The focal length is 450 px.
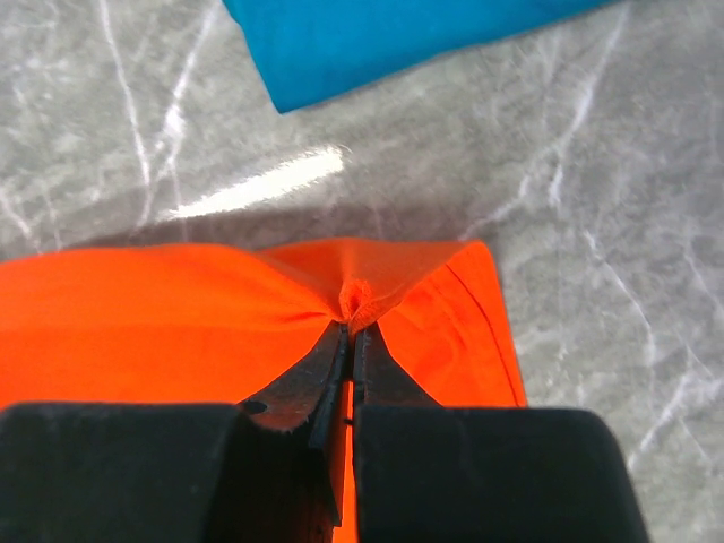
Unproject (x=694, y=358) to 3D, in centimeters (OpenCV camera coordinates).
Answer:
(17.4, 4.8, 23.7)

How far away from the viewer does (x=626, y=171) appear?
219 mm

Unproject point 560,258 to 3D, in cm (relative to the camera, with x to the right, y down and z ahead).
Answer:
(10.1, -0.6, 23.6)

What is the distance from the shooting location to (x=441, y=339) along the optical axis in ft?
0.856

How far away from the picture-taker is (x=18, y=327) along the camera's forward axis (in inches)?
12.63

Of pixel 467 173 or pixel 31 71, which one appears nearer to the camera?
pixel 467 173

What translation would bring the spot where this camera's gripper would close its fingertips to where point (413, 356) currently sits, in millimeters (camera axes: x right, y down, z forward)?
(30, 33, 113)

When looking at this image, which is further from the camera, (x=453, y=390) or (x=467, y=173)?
(x=453, y=390)

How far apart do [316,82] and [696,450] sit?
0.946ft

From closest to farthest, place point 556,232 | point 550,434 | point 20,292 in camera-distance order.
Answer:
point 550,434 < point 556,232 < point 20,292

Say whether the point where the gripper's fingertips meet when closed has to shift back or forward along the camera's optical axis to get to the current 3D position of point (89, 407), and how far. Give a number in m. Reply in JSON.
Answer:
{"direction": "back", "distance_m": 0.115}

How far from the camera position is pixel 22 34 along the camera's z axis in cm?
26.2

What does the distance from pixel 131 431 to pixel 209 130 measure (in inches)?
9.93

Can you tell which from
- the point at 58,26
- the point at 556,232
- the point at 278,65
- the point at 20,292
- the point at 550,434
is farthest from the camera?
the point at 20,292

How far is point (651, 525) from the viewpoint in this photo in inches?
10.59

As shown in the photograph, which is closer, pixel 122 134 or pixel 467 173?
pixel 467 173

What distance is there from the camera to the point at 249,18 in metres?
0.197

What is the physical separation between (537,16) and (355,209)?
126 mm

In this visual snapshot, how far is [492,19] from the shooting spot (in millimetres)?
190

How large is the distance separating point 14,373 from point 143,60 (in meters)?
0.258

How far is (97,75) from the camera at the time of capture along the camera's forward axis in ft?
0.851

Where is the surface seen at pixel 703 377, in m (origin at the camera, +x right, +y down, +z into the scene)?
(0.180, 0.059, 0.239)

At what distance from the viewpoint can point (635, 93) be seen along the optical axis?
20.9cm

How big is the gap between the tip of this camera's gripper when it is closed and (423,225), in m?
0.111

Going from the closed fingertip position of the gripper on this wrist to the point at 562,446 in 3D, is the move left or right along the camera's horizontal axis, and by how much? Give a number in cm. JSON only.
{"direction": "right", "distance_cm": 1.9}

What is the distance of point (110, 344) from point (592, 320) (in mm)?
312

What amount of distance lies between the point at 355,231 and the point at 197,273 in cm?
10.1
